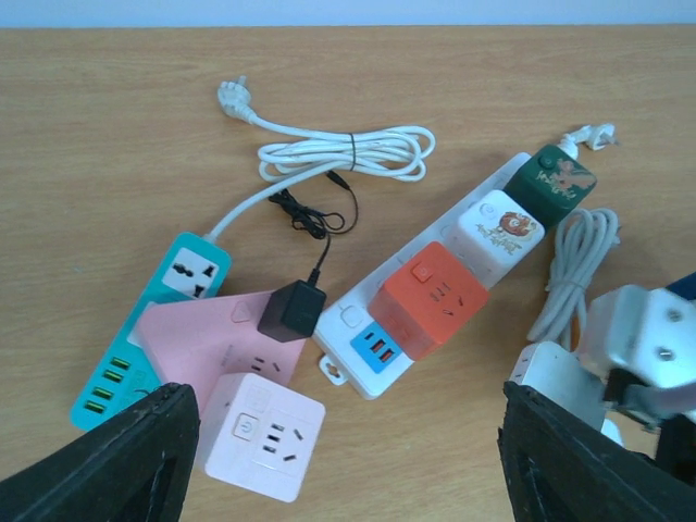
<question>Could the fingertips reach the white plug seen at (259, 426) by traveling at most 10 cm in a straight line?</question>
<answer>No.</answer>
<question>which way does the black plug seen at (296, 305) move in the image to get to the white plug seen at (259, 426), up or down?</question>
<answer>Down.</answer>
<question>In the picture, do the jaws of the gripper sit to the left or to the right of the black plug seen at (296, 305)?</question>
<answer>Right.</answer>
